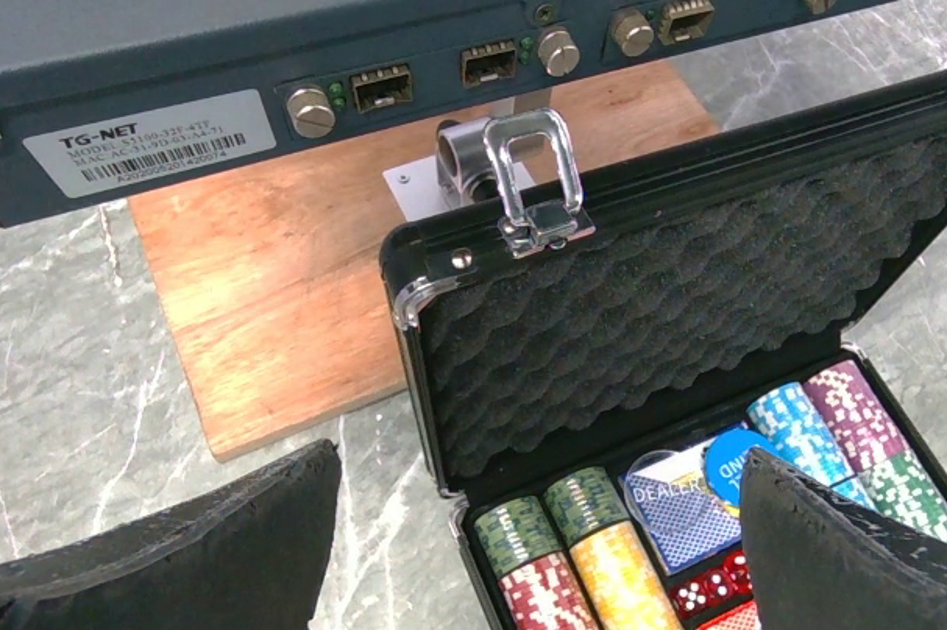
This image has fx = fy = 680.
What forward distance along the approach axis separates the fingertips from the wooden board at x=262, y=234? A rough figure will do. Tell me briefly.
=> Still 29 cm.
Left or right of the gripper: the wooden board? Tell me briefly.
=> Hmm, left.
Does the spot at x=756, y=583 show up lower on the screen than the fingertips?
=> Yes.
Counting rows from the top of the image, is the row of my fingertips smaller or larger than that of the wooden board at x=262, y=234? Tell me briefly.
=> The row number is larger for the fingertips.
